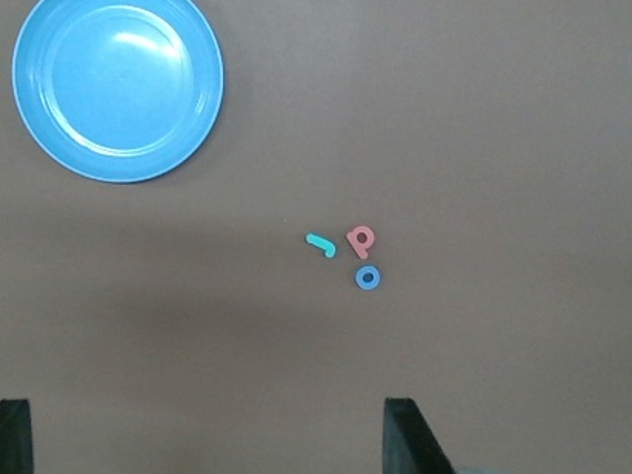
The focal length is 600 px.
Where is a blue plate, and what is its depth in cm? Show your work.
Location: (116, 62)
Endpoints: (13, 76), (222, 76)
Size in the image = 222 - 13 = 209 px
True size: about 19.9 cm
Distance from the camera = focal length * true size / size in the image = 600 * 19.9 / 209 = 57.1 cm
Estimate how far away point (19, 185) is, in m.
0.601
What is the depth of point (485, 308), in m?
0.626
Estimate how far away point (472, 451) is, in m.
0.648
